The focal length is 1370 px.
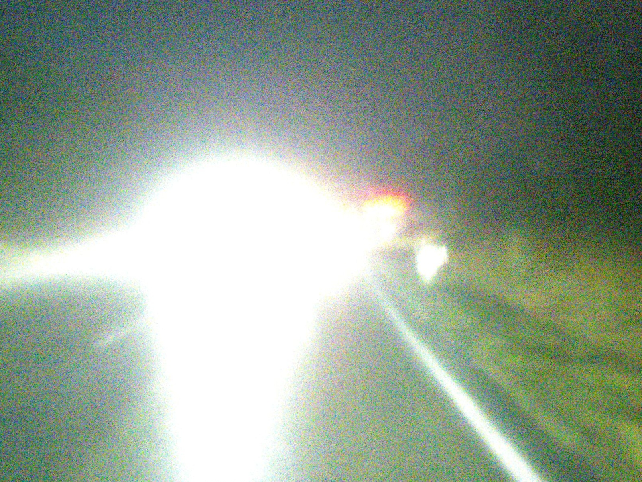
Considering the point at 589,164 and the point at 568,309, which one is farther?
the point at 589,164

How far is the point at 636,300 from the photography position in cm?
2081

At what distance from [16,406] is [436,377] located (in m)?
4.19

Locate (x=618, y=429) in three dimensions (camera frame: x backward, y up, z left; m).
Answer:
(-9.84, -1.33, -2.13)

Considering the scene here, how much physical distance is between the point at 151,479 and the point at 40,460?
0.85 meters

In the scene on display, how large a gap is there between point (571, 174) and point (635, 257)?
7269 mm

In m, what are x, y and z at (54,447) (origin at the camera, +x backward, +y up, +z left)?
(-8.93, -1.33, 1.73)

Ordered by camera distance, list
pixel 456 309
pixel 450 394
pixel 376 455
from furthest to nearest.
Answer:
pixel 456 309
pixel 450 394
pixel 376 455

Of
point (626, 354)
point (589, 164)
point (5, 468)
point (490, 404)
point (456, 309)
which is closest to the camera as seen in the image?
point (5, 468)

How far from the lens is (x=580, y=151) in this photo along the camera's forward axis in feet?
93.3

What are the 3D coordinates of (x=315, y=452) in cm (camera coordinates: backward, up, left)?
(-887, -135, 3)

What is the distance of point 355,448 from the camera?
360 inches

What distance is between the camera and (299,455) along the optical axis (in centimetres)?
872

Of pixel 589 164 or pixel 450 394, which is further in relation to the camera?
pixel 589 164

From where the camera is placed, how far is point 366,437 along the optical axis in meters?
9.34

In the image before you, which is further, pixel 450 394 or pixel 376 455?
pixel 450 394

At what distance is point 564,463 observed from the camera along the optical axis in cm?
878

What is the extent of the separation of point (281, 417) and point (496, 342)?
20.4 ft

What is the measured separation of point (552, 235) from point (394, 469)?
20180 millimetres

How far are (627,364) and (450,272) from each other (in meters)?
13.9

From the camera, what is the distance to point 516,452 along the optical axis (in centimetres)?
898

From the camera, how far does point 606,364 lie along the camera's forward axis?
582 inches

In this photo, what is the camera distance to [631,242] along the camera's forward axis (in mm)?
20614
